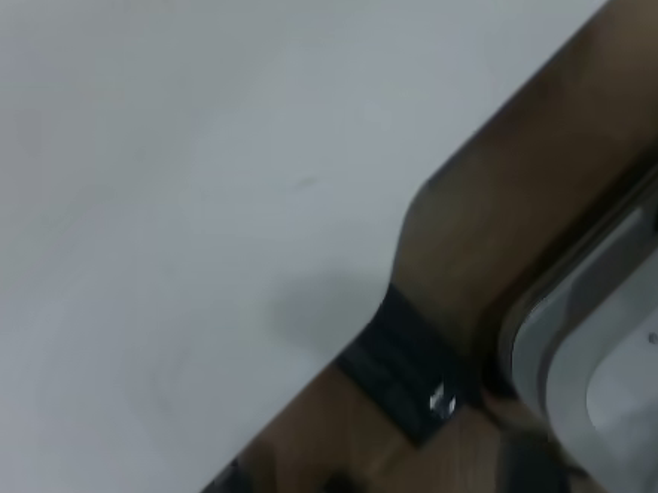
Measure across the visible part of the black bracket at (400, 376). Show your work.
Physical span ≈ 11.9 cm
Opposite edges: (375, 402), (442, 337)
Span in pixels = √((442 - 375)² + (402 - 337)²) = 93 px
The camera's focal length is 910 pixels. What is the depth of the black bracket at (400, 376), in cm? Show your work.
Distance from the camera = focal length · physical span / span in pixels = 910 · 11.9 / 93 = 116.4 cm
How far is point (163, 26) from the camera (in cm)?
37.5
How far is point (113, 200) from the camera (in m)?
0.377
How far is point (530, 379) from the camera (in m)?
0.777
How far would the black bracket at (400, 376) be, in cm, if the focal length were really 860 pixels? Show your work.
Distance from the camera = focal length · physical span / span in pixels = 860 · 11.9 / 93 = 110.0 cm
